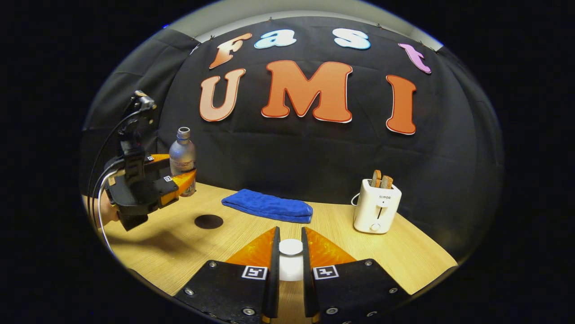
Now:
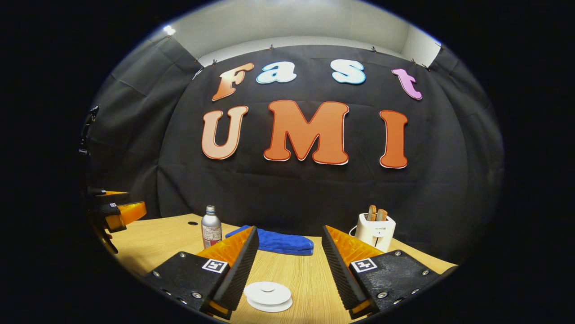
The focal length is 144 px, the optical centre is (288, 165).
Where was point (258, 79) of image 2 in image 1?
[257, 45]
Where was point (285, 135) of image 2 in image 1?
[283, 92]
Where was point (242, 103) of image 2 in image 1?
[240, 66]
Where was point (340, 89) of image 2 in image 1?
[343, 53]
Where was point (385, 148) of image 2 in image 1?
[392, 111]
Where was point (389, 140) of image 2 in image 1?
[396, 104]
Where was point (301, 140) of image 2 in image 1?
[301, 97]
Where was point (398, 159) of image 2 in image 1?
[406, 125]
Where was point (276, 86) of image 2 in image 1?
[275, 49]
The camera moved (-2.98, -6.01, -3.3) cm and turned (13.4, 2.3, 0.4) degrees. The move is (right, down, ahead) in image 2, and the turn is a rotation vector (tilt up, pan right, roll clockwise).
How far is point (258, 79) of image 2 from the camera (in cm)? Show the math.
Match in image 1: (257, 45)
Lens distortion: too large to triangulate
Depth ≈ 74.3 cm
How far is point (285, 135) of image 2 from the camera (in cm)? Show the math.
Match in image 1: (283, 92)
Lens distortion: too large to triangulate
Depth ≈ 65.6 cm
